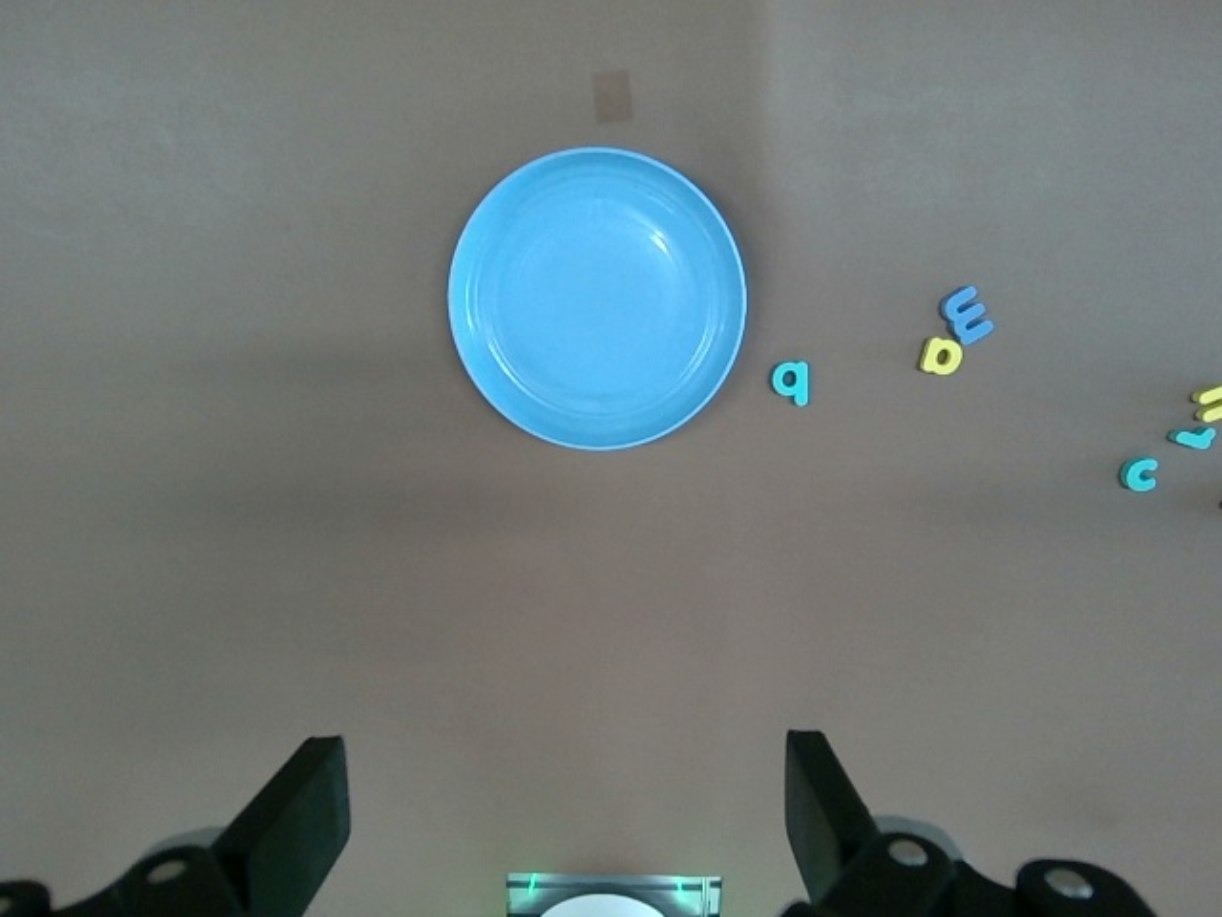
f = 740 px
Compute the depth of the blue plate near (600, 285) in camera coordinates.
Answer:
506 millimetres or so.
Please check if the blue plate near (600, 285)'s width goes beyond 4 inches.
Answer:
yes
